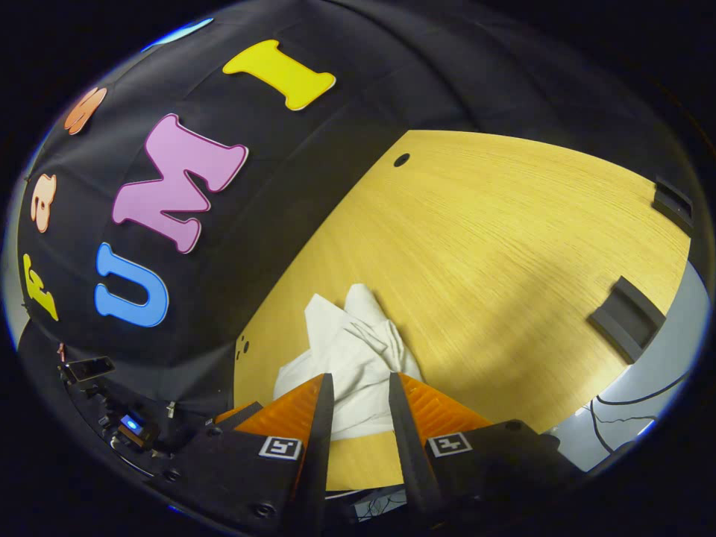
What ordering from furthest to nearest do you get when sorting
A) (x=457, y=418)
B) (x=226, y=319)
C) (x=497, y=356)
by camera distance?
1. (x=226, y=319)
2. (x=497, y=356)
3. (x=457, y=418)

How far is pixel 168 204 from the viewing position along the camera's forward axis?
48.7 centimetres

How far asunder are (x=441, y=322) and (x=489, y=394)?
0.391 ft

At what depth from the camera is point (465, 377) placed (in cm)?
21.1

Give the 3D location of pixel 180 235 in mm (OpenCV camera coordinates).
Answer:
(-512, -113, 549)

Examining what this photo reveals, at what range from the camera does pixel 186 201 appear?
1.699 feet

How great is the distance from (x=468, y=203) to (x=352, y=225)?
33.4 cm

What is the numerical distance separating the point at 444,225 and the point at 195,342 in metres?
0.90

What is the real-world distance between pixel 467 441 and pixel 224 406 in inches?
50.08

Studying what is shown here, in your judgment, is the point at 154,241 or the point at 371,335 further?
the point at 154,241

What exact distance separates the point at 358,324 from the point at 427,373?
0.13 meters

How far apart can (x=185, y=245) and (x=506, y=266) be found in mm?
758

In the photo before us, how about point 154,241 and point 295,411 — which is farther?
point 154,241

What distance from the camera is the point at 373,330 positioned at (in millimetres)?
314

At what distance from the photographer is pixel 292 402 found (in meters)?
0.11

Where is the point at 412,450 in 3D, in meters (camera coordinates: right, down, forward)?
(0.021, 0.079, 0.064)

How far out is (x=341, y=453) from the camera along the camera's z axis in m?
0.25

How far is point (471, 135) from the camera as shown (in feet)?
1.39

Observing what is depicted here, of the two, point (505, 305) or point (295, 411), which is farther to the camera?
point (505, 305)

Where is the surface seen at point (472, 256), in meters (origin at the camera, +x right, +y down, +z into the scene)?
(0.150, -0.018, 0.288)

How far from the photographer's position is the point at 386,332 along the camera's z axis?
0.981ft

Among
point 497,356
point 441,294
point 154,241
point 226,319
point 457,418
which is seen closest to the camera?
point 457,418

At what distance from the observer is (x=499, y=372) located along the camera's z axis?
0.608 feet
